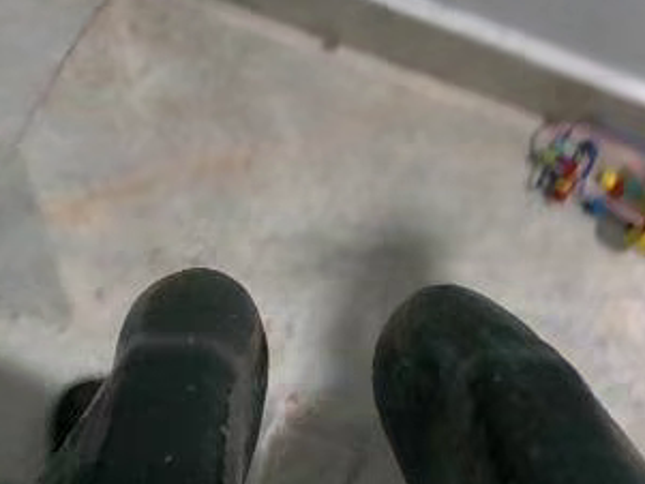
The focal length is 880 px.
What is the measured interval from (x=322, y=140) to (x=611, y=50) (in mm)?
223

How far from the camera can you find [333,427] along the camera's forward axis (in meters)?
0.667

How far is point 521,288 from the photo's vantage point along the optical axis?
0.726 meters

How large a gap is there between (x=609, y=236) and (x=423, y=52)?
22.8 centimetres

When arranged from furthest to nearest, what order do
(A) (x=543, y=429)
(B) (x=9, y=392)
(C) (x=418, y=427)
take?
(B) (x=9, y=392)
(C) (x=418, y=427)
(A) (x=543, y=429)

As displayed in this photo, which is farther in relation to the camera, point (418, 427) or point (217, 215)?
point (217, 215)

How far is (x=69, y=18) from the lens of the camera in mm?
658

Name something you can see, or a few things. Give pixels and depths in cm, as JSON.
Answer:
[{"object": "floor", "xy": [251, 163], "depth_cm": 67.9}]

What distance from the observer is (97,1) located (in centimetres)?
66.5

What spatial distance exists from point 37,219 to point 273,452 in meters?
0.248

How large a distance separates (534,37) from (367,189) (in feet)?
0.556

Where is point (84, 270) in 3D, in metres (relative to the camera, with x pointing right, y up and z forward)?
(-0.177, -0.022, 0.635)

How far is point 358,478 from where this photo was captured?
26.24 inches

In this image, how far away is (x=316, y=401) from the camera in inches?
26.24

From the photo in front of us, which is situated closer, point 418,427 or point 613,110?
point 418,427

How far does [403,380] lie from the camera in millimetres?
95

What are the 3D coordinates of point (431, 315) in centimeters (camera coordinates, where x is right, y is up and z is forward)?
(1.1, -0.8, 9.3)

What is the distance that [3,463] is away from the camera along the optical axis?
1.981ft
